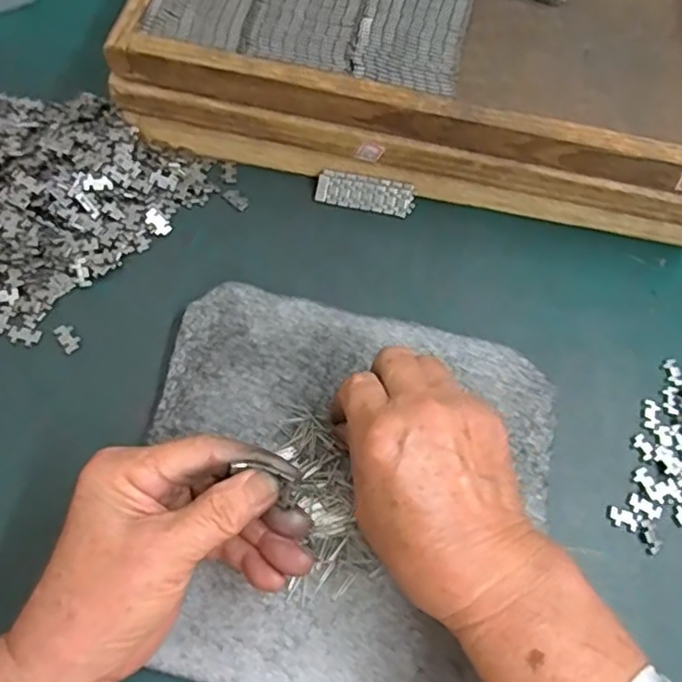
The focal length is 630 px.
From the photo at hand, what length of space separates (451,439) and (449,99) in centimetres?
20.1

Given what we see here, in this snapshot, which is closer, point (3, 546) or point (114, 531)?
point (114, 531)

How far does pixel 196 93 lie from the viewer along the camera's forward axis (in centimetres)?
37.8

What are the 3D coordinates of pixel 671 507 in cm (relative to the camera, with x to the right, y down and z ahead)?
(18.2, 9.2, 34.5)

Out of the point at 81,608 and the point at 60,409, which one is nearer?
the point at 81,608

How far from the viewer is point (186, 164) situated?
419mm

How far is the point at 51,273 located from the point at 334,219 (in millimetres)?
179

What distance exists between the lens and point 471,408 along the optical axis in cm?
28.9

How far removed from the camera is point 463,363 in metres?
0.368

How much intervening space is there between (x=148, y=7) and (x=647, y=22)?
0.331 meters

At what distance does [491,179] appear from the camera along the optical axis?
392 millimetres

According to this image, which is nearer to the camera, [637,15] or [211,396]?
[211,396]

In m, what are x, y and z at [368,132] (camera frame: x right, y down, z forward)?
(0.016, -0.125, 0.376)

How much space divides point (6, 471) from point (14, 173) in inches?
7.01

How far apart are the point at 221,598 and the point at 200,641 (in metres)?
0.021

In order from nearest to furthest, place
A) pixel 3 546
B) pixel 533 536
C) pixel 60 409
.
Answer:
1. pixel 533 536
2. pixel 3 546
3. pixel 60 409

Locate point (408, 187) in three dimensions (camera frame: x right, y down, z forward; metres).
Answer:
(0.045, -0.102, 0.418)

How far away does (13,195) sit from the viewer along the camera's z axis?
0.377 metres

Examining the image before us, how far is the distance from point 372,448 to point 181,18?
28.6 cm

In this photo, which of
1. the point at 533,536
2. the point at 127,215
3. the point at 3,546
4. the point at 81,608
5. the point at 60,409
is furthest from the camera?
the point at 127,215

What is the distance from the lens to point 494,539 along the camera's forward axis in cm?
26.2

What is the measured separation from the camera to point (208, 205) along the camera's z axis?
1.363ft

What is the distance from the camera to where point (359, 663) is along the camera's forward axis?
29.8cm
